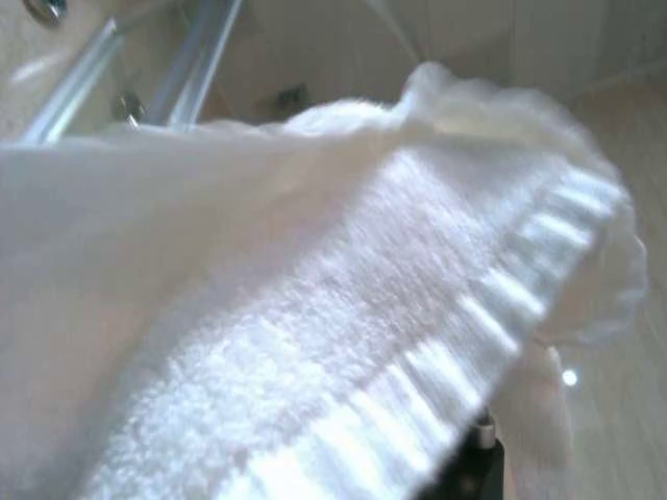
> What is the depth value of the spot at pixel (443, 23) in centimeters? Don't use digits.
One hundred twenty-seven centimetres.
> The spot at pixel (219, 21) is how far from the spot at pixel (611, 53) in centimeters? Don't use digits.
One hundred forty-four centimetres.
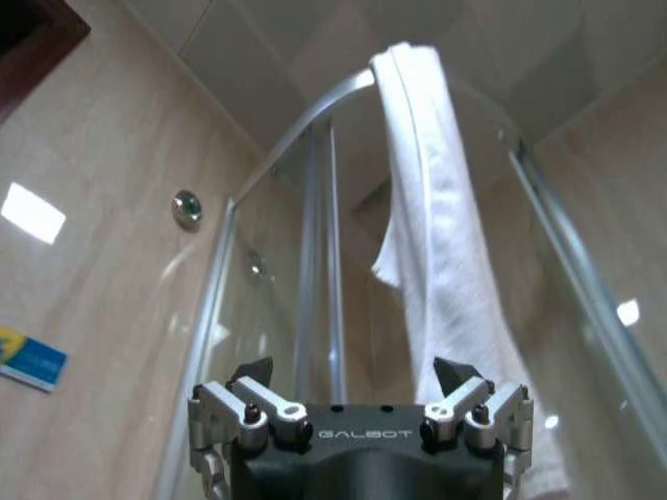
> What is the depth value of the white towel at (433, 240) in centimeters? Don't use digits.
Forty-four centimetres.
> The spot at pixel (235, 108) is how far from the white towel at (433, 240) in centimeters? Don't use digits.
One hundred fourteen centimetres.
